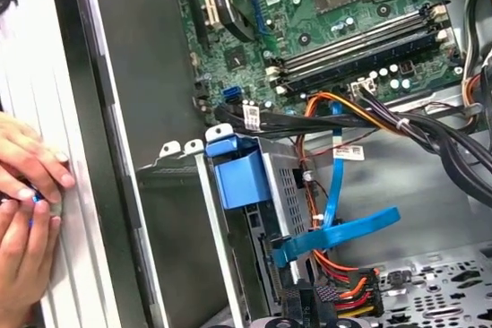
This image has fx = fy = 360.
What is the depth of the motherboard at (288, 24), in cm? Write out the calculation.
True size ≈ 25.3 cm
Edges: (186, 34), (445, 9)
Apparent size = √((445 − 186)² + (34 − 9)²) = 260 px
Distance = focal length × true size ÷ apparent size = 360 × 25.3 ÷ 260 = 35.0 cm
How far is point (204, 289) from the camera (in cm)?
28.2
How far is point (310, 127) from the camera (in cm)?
27.9
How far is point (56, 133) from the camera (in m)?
0.449
